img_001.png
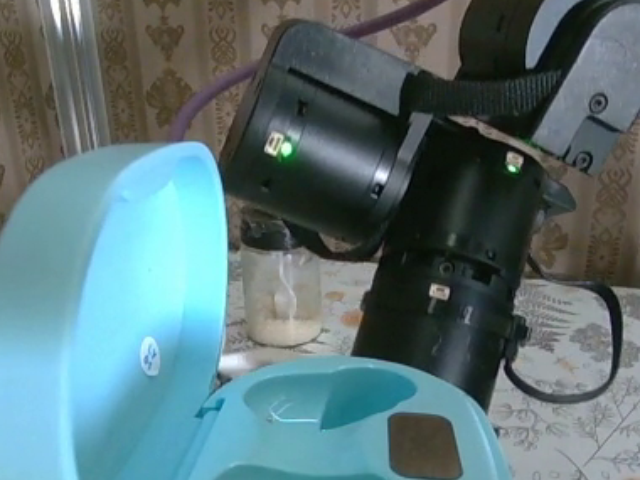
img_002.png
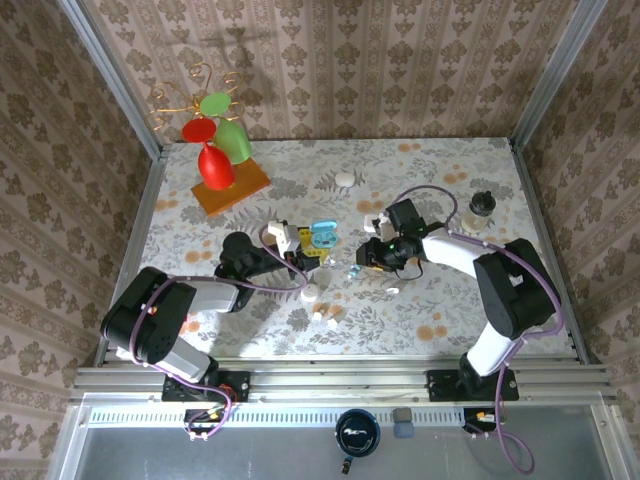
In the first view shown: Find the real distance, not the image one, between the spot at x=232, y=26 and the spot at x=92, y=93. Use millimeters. Roughly 198 millimeters
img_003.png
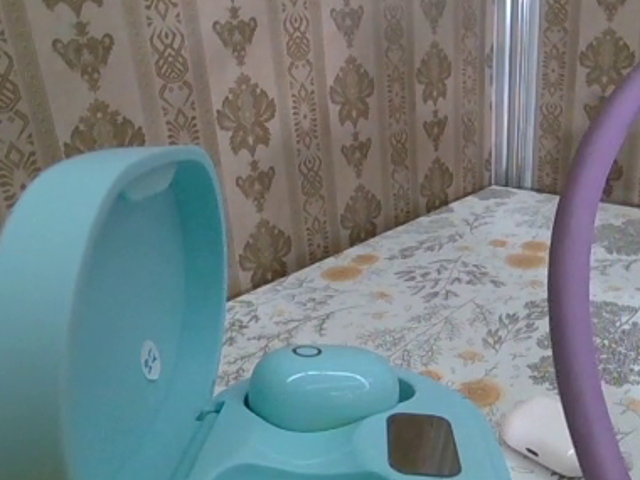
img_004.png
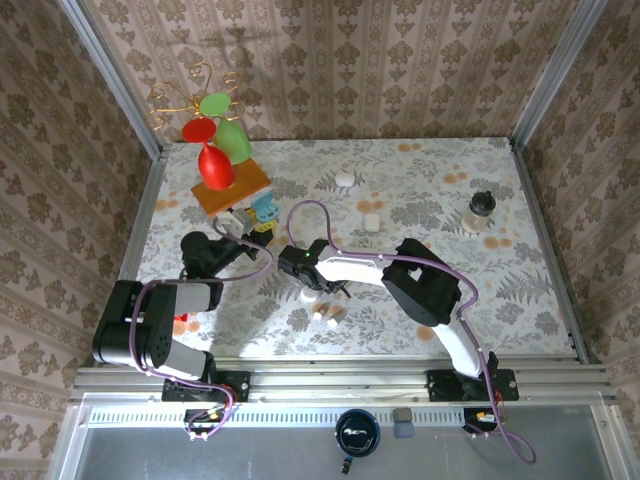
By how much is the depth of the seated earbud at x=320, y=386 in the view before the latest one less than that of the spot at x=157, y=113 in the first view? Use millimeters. 715 millimeters
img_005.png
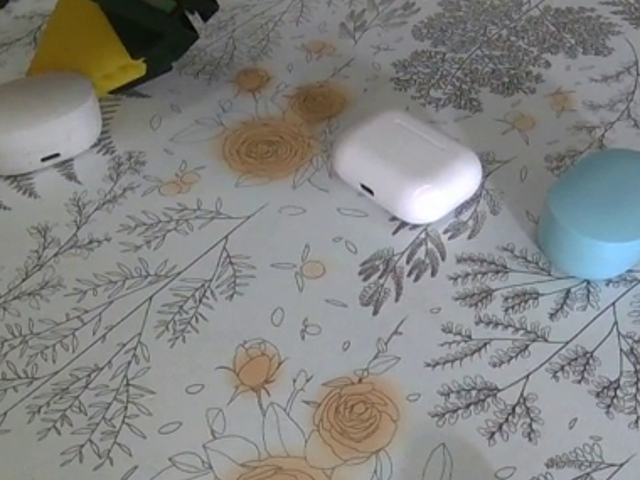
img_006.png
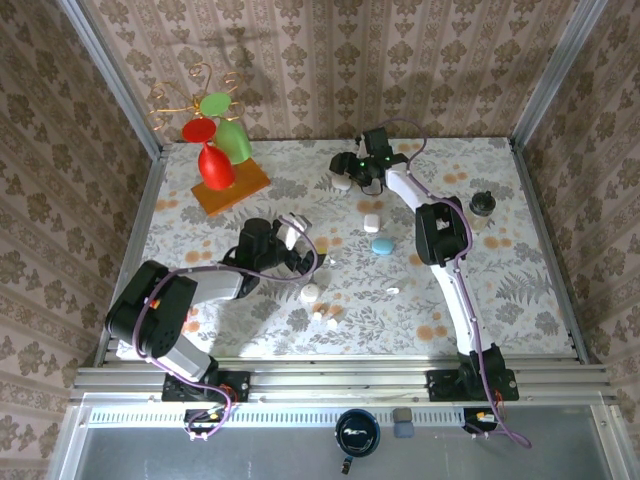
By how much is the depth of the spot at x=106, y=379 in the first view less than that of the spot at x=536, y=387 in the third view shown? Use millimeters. 365 millimeters
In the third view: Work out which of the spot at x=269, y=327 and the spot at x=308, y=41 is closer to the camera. The spot at x=269, y=327
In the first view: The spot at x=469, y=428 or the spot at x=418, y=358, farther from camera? The spot at x=418, y=358
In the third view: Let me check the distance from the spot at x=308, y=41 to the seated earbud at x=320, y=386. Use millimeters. Roughly 604 millimeters
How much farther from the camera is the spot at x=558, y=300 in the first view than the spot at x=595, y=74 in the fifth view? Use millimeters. 269 millimeters
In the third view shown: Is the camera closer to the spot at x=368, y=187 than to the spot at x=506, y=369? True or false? False
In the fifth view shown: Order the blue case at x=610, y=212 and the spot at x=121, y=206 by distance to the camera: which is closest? The blue case at x=610, y=212
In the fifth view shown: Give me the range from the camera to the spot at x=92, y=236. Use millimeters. Roughly 266 millimeters
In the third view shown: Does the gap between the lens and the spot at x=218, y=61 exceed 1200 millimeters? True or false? False
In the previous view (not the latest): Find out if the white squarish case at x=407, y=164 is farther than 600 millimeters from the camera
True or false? False
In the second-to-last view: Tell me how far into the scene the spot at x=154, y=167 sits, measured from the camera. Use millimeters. Roughly 295 millimeters
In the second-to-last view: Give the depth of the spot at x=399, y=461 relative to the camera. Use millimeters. Roughly 196 millimeters
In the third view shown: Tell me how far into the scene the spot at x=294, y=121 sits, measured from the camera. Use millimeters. Roughly 656 millimeters
